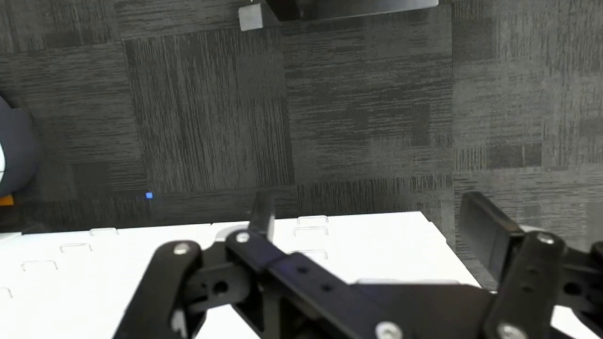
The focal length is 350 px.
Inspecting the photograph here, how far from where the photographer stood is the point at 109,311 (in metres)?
0.77

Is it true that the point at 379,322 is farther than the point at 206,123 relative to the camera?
No

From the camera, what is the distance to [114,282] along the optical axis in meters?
0.91

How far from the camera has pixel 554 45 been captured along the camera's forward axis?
3.947ft

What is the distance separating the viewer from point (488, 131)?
127.5cm

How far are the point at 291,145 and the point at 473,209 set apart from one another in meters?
1.18

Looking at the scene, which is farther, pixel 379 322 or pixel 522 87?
pixel 522 87

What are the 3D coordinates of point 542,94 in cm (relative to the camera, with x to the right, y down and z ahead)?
(85.6, -27.2, 123.7)

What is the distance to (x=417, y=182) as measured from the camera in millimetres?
1328

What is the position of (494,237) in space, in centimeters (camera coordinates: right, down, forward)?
(7.3, 2.5, 13.2)

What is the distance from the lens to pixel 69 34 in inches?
50.77

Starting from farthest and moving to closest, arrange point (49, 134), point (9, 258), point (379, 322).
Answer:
point (49, 134) > point (9, 258) > point (379, 322)

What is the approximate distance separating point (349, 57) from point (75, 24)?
3.343ft

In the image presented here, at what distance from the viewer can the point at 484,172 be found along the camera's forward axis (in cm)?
130.8

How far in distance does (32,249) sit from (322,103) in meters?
1.13

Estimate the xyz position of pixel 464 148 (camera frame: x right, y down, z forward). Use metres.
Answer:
(0.600, -0.082, 1.293)

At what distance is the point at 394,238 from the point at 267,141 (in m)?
0.58

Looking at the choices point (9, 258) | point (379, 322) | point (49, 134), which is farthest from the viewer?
point (49, 134)

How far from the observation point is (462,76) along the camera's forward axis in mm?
1240

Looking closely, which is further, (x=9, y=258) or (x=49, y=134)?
(x=49, y=134)

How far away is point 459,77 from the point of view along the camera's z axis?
124.2 cm

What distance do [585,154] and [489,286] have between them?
61.0cm

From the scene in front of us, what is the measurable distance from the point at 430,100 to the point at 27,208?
65.66 inches
